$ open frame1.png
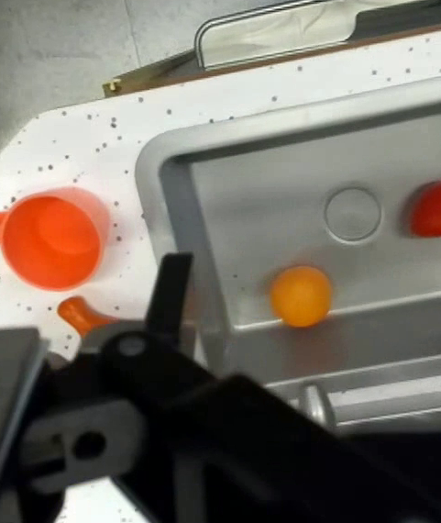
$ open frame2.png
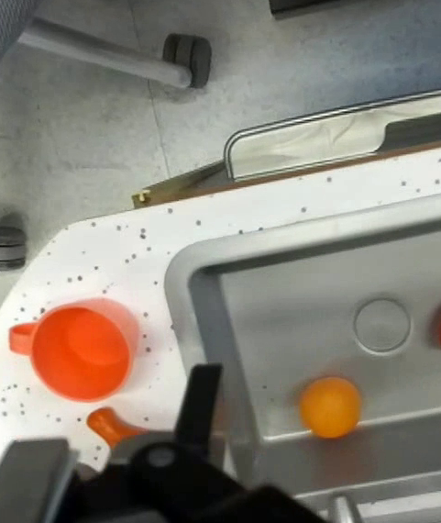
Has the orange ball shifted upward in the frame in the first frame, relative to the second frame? Yes.
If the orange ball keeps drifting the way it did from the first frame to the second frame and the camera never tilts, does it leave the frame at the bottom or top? Bottom.
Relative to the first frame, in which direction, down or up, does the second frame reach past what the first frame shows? Up.
